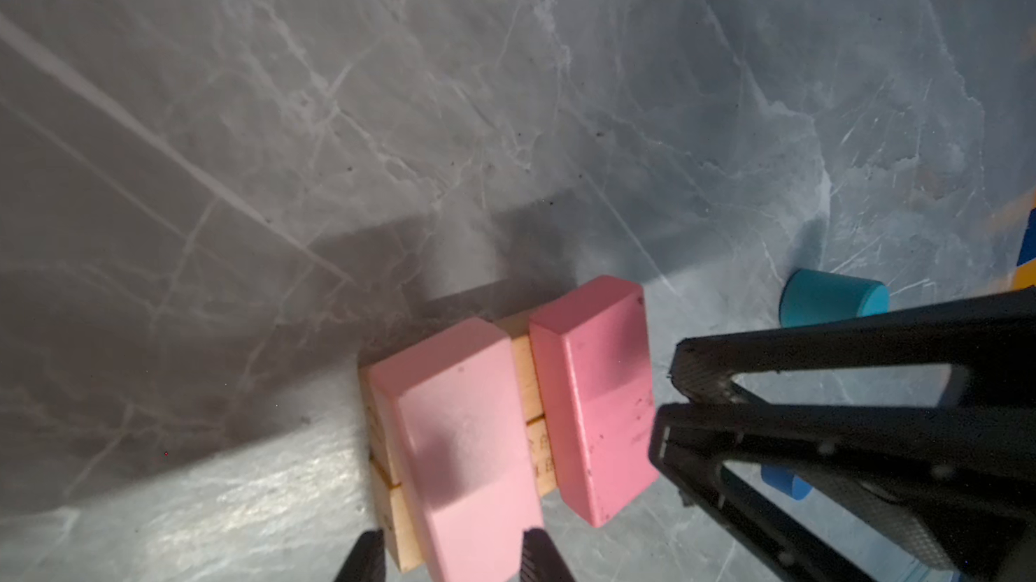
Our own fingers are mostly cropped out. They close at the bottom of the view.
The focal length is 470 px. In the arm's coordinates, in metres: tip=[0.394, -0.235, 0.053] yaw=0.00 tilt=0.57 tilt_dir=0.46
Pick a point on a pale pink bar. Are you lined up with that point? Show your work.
Pale pink bar: pixel (445, 389)
Spot straight below the gripper: (424, 526)
Gap right in the image: about 0.004 m
Gap up in the image: about 0.030 m
Image right, in the arm's axes = (cos(yaw), sin(yaw)) = (cos(0.00), sin(0.00)) = (1.000, 0.000)
Image up, in the arm's axes = (-sin(yaw), cos(yaw)) = (0.000, 1.000)
Move = gap right * image right + gap up * image up = 0.004 * (1.000, 0.000) + 0.030 * (0.000, 1.000) = (0.004, 0.030) m
New position = tip + move = (0.394, -0.235) + (0.004, 0.030) = (0.398, -0.205) m
Distance to move = sqrt(0.004^2 + 0.030^2) = 0.030 m
Lined up (within 0.02 m)? 0.030 >= 0.02, so no
